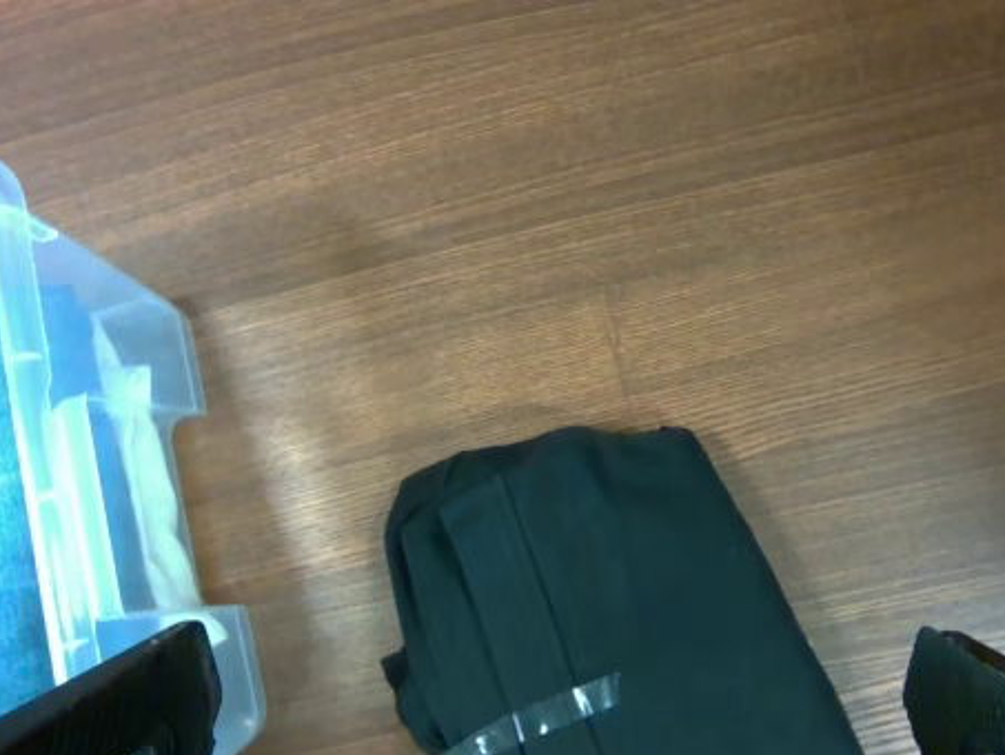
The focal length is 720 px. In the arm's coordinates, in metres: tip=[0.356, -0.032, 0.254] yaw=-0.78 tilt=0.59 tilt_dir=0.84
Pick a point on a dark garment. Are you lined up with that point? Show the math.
Dark garment: pixel (577, 567)
Spot straight below the gripper: (599, 557)
Offset right in the picture ≈ -0.009 m
Offset up in the picture ≈ -0.005 m
Picture right, in the arm's axes = (cos(yaw), sin(yaw)) = (cos(-0.78), sin(-0.78)) = (0.711, -0.703)
Picture up, in the arm's axes = (-sin(yaw), cos(yaw)) = (0.703, 0.711)
Move = offset right × picture right + offset up × picture up = -0.009 × (0.711, -0.703) + (-0.005) × (0.703, 0.711) = (-0.010, 0.003) m
Target = tip + move = (0.356, -0.032) + (-0.010, 0.003) = (0.346, -0.029) m
Length of the move = √((-0.010)² + 0.003²) = 0.010 m
Lined up (within 0.02 m)? 0.010 < 0.02, so yes
